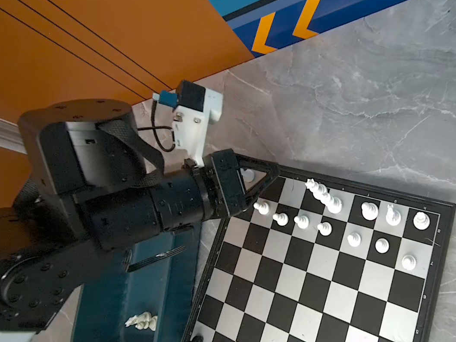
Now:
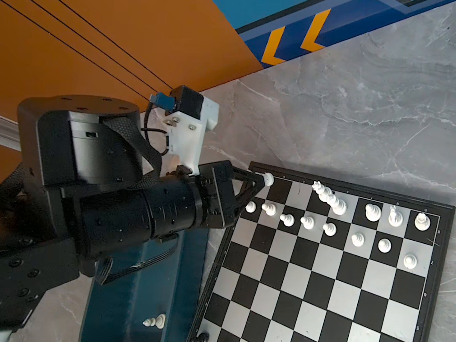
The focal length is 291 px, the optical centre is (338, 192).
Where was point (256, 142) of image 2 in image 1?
[247, 137]
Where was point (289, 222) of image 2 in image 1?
[283, 221]
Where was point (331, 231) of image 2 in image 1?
[326, 230]
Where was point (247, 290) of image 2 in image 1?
[240, 292]
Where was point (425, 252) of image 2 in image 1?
[424, 252]
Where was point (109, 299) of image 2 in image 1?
[101, 301]
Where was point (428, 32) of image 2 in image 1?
[427, 16]
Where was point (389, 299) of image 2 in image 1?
[387, 302]
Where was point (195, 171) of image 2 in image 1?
moved
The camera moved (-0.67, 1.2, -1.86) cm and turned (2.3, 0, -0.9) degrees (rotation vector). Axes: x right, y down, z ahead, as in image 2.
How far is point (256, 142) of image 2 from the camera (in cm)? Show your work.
Match in image 1: (247, 137)
Lens distortion: small
Without the rotation = (247, 137) rotated by (-2.3, 0, 0.9) degrees = (248, 148)
Shift in x = 248 - 256 = -8 px, too small to triangulate
Depth by eye ~ 51.0 cm
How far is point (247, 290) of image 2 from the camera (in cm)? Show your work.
Match in image 1: (240, 292)
Lens distortion: small, but non-square pixels can throw off triangulation
Depth by eye ~ 41.0 cm
